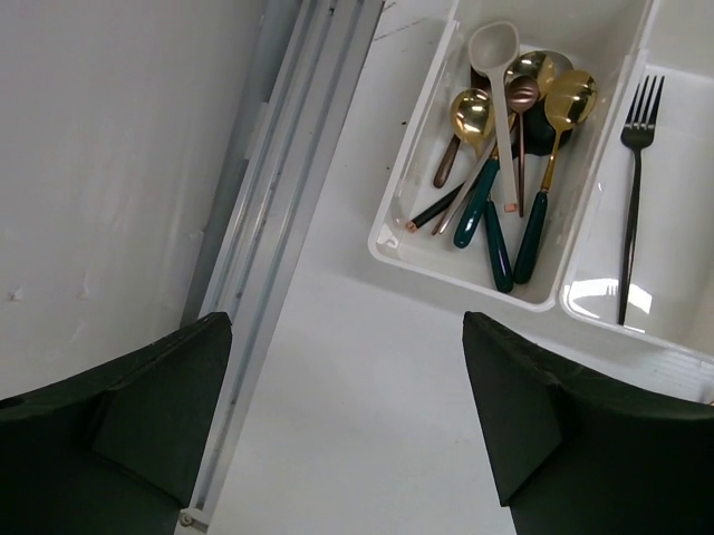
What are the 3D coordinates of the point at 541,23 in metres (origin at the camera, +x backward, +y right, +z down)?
(-0.389, 0.164, -0.225)

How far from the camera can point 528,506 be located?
0.092 metres

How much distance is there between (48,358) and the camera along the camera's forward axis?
1.133 ft

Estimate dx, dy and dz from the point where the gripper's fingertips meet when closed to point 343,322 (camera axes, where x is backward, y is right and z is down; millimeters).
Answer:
(-275, -11, 31)

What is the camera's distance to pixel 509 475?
103 millimetres

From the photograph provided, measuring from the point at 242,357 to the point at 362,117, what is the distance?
27.8 centimetres

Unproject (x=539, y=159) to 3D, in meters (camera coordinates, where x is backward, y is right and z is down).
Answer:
(-0.402, 0.166, -0.105)

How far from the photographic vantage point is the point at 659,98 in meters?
0.381

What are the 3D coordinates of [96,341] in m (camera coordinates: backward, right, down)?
(-0.393, -0.239, 0.062)

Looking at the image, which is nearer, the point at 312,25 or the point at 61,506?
the point at 61,506

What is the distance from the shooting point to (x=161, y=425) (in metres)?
0.099

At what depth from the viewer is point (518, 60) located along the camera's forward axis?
38.3 cm

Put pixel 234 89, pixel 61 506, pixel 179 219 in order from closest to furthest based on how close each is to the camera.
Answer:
1. pixel 61 506
2. pixel 179 219
3. pixel 234 89

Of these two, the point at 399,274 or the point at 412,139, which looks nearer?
the point at 412,139

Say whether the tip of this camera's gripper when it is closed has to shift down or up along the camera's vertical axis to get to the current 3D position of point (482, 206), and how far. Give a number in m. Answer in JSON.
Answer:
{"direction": "up", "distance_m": 0.075}

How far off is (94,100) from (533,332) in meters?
0.406

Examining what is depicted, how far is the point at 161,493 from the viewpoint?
3.89 inches

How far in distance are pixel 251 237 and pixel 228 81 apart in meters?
0.184

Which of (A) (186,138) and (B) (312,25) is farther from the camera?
(B) (312,25)

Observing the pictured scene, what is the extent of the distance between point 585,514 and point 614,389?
0.022m

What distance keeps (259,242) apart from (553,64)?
328mm

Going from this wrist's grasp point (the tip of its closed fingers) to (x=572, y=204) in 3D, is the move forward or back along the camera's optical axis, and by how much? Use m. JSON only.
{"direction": "forward", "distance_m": 0.177}

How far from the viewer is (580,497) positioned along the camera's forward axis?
0.072 meters

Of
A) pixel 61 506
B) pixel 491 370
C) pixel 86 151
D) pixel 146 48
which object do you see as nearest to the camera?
pixel 61 506

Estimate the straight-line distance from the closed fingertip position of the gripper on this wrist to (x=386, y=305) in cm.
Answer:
27.0

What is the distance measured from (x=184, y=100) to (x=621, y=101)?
1.249ft

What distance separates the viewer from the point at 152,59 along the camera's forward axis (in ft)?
1.216
